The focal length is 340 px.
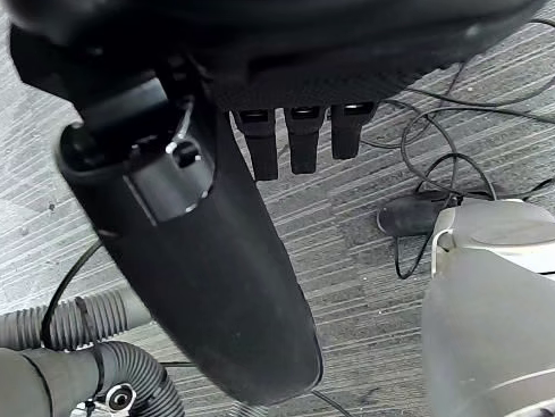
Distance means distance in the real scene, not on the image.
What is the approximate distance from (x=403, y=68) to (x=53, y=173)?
1001 millimetres

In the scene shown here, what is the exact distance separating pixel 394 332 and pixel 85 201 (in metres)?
0.640

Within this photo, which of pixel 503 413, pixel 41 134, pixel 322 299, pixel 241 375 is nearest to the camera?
pixel 241 375

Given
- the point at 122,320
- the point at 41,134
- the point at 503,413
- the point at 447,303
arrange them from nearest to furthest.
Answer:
the point at 503,413
the point at 447,303
the point at 122,320
the point at 41,134

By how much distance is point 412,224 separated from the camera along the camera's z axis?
576mm

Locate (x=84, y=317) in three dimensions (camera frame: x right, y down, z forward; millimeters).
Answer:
(-171, 97, 297)

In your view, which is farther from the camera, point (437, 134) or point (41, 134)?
point (41, 134)

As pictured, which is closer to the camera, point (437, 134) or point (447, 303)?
point (447, 303)

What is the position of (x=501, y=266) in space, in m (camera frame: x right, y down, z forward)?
(0.139, 0.036, 0.218)

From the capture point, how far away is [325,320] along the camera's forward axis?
0.650m

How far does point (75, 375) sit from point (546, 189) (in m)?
0.639

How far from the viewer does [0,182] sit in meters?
0.922

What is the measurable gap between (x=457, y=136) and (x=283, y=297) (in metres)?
0.575

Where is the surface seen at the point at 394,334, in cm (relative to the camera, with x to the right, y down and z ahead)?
(20.6, 22.3, 61.1)

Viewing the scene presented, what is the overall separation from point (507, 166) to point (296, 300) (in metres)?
0.581

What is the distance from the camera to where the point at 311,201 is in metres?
0.643

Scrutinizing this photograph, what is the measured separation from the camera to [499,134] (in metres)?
0.541

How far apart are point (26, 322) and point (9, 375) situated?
0.265 feet

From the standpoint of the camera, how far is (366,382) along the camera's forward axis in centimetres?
63.3

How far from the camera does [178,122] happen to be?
0.197 feet

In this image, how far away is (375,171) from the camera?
0.603 metres

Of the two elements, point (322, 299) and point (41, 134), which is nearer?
point (322, 299)

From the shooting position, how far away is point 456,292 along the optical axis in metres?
0.202
